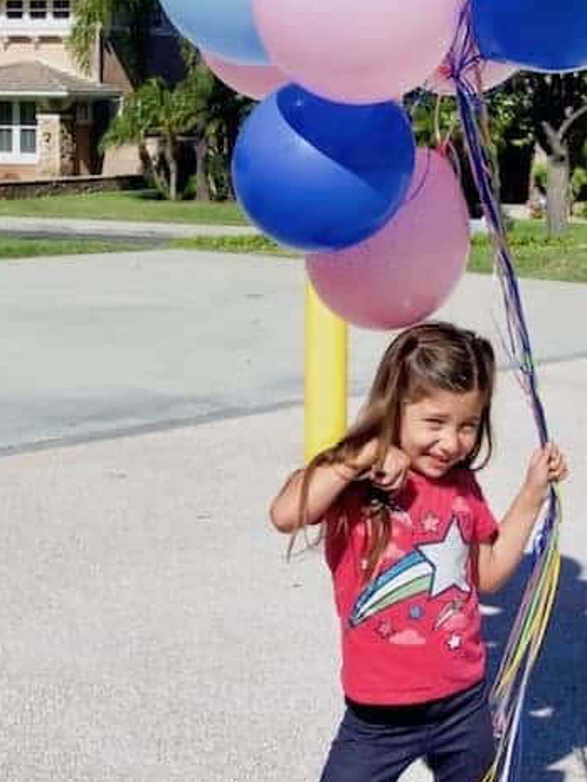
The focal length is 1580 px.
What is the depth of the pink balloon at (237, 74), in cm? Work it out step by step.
Edge pixels: (204, 64), (285, 80)
Actual size ≈ 20.5 cm
Size in pixels = √((285 − 204)² + (80 − 64)²) = 83 px
Distance = focal length × actual size / size in pixels = 1580 × 20.5 / 83 = 390.2 cm
